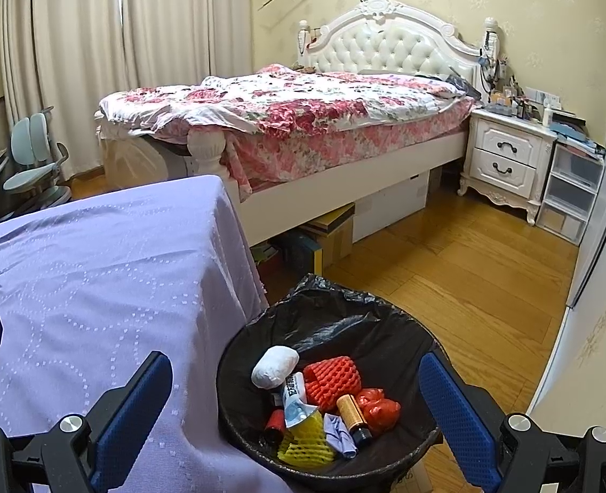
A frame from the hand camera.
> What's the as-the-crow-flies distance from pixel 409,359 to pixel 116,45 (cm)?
Approx. 316.4 centimetres
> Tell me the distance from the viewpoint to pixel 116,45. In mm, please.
Approx. 2155 millimetres
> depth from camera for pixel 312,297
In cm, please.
Approx. 46.3 centimetres
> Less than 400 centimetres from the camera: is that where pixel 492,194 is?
Yep
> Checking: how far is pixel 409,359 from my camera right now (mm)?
Approx. 385 millimetres
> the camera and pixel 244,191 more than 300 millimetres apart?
Yep
